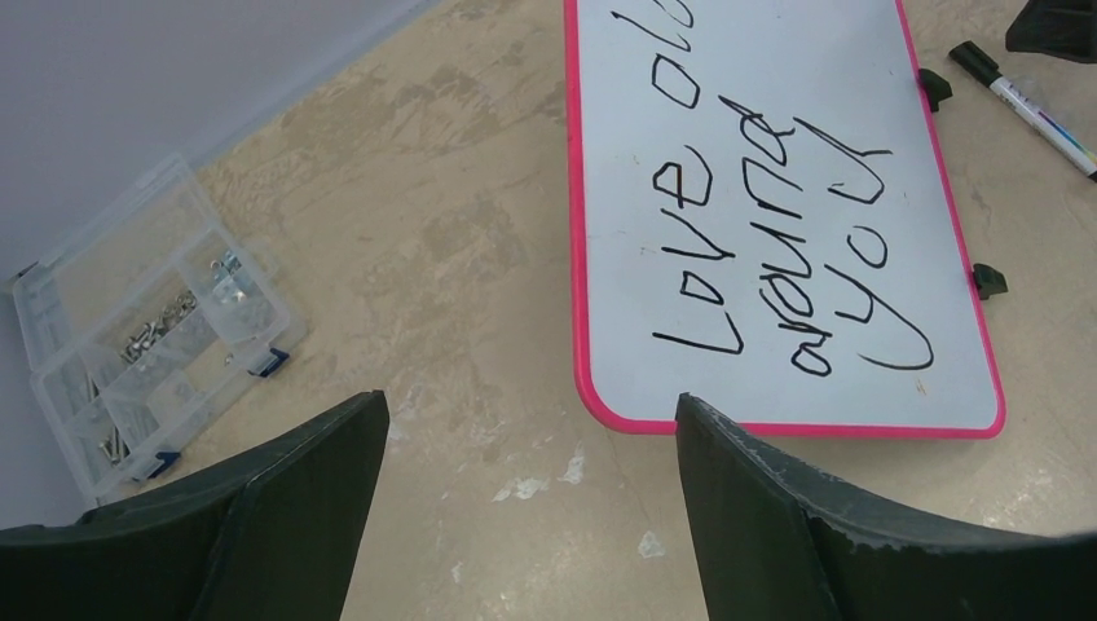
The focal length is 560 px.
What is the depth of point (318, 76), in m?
0.56
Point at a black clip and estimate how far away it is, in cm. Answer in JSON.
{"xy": [992, 285], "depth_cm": 34.7}
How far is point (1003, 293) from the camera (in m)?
0.35
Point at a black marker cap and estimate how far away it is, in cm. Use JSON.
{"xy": [969, 57], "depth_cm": 41.8}
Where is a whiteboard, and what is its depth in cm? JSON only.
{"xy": [775, 298], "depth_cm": 28.1}
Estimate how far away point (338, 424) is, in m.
0.12
